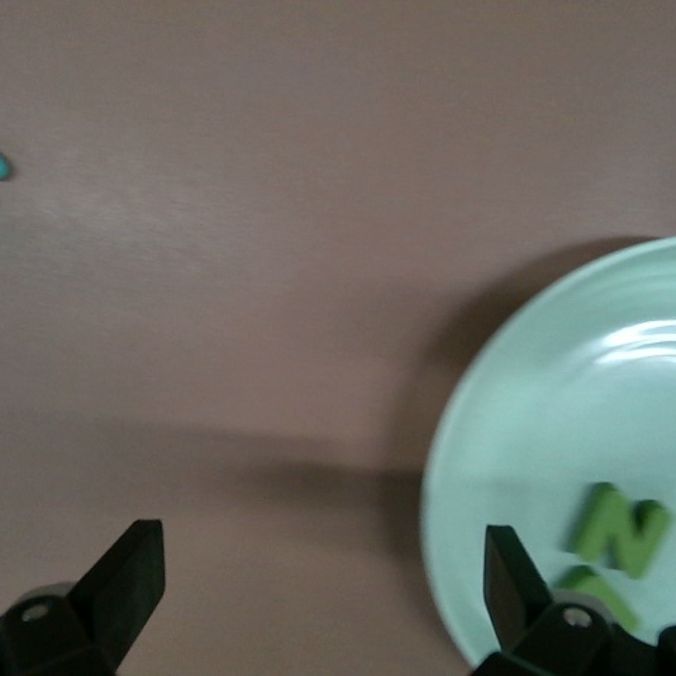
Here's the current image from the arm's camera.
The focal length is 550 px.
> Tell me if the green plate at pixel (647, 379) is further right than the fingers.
Yes.
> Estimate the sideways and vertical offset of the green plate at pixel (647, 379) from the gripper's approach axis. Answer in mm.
121 millimetres right, then 44 millimetres up.
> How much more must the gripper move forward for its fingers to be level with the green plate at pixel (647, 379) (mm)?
About 50 millimetres.
